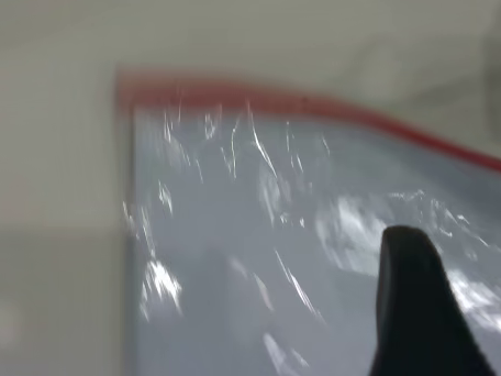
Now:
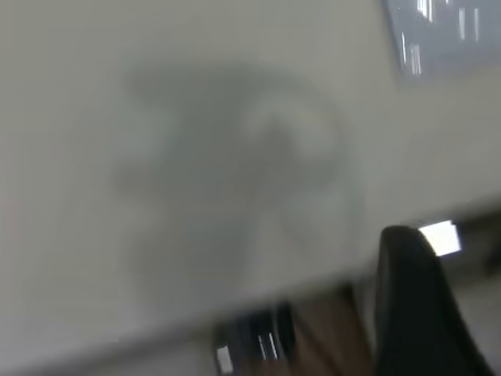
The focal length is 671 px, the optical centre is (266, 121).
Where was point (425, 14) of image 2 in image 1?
out of view
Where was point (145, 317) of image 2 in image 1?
out of view
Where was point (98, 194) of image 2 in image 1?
out of view
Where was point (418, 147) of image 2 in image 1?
out of view
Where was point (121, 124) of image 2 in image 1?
out of view
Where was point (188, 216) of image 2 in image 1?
out of view
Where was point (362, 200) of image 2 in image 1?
out of view
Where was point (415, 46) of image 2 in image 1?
out of view
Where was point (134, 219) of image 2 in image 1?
out of view
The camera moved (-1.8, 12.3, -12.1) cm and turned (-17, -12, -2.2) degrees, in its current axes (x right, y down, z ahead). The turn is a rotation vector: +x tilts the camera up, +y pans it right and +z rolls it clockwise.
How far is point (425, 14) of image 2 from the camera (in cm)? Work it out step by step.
Match in image 1: out of view, so can't triangulate
Depth by eye ≈ 51.1 cm
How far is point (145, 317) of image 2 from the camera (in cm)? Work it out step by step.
Match in image 1: out of view, so can't triangulate
Depth by eye ≈ 51.9 cm
